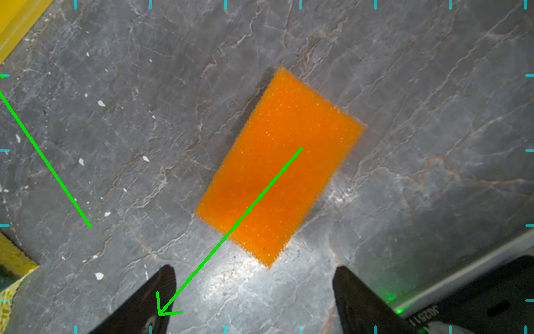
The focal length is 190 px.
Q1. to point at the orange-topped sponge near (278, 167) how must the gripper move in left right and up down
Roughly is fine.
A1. Shift 0.01 metres to the right and 0.03 metres up.

